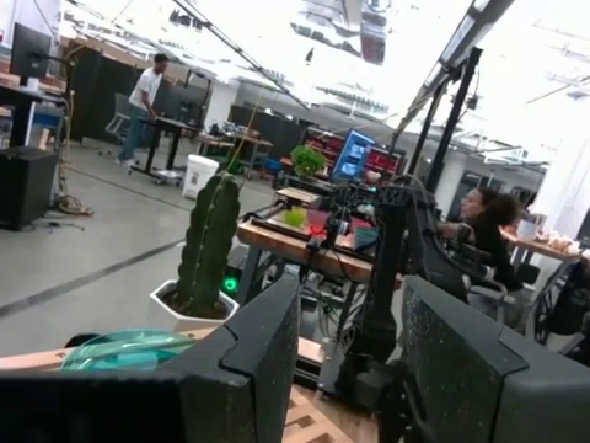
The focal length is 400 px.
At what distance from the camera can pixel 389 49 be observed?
5.119 meters

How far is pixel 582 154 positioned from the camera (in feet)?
14.266

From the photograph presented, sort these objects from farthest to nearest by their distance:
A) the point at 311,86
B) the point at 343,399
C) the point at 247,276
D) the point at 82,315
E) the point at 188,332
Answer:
the point at 311,86, the point at 82,315, the point at 247,276, the point at 343,399, the point at 188,332

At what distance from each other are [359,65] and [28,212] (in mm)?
4094

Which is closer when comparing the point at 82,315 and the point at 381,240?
the point at 381,240

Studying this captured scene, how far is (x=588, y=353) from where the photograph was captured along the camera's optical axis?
2.098 ft

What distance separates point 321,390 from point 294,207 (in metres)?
1.822

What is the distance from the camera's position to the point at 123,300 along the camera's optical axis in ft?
8.964

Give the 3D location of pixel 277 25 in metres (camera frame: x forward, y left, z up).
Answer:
(5.402, 0.235, 2.651)

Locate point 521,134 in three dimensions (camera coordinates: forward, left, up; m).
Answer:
(4.857, -2.877, 1.101)

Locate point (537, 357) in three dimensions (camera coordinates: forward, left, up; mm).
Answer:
(61, -39, -22)

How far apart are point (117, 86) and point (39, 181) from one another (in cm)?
273.5

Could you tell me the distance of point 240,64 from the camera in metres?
5.646

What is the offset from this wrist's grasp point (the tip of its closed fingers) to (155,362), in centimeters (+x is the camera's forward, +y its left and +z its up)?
(31.3, 16.2, -12.7)

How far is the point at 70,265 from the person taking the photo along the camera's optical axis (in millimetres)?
3021

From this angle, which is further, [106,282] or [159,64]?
[159,64]

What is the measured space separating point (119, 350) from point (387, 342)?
458 millimetres

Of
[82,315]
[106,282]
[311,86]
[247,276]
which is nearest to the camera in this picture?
[247,276]

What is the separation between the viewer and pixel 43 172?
355.9 cm

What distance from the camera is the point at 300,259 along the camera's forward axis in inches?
73.22

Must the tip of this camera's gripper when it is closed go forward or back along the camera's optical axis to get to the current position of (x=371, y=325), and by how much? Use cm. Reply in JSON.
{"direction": "forward", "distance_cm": 59.7}

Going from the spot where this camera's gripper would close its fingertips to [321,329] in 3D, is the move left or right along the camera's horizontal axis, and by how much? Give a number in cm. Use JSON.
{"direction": "right", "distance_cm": 16.4}

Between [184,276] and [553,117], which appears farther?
[553,117]

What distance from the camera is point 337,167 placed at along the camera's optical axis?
314.1 centimetres

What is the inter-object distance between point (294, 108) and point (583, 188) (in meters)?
3.752

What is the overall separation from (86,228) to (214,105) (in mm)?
2769

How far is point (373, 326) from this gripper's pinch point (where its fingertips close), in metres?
0.632
